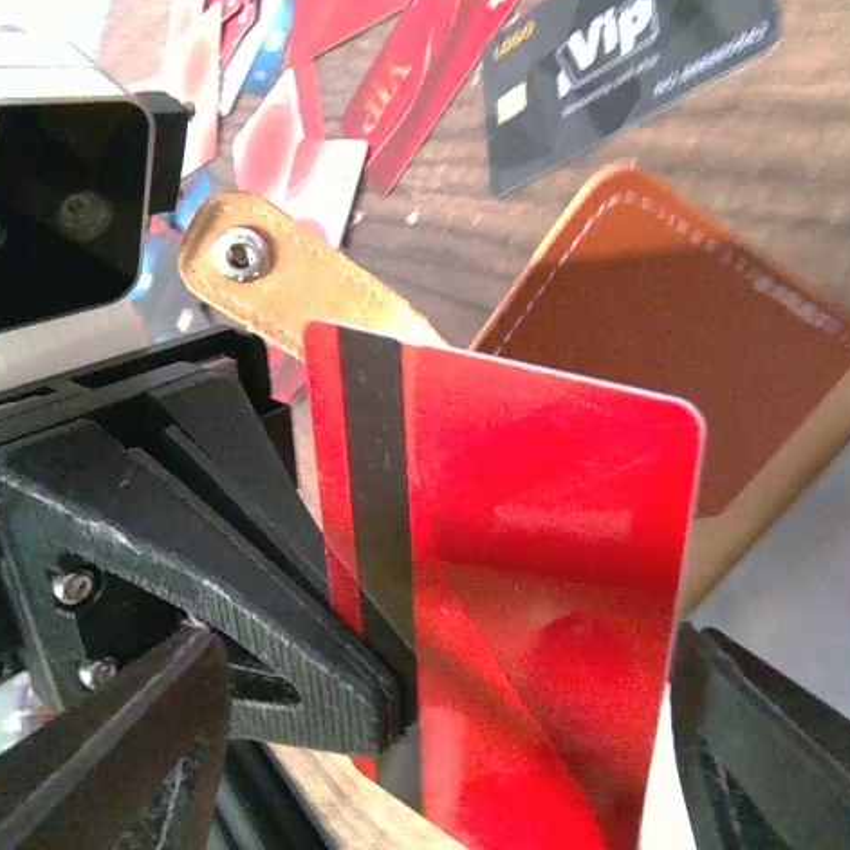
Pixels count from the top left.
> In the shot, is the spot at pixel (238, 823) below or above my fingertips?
In the shot, the spot at pixel (238, 823) is below the fingertips.
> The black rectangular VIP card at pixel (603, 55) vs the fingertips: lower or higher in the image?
The black rectangular VIP card at pixel (603, 55) is higher in the image.
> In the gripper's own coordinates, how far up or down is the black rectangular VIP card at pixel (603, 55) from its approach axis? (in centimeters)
It's 8.0 cm up in the gripper's frame.
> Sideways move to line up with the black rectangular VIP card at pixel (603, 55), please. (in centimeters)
It comes to 4.1 cm right.
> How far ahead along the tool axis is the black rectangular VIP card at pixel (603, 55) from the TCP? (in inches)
Estimated 5.5 in.
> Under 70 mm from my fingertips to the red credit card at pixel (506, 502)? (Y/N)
Y
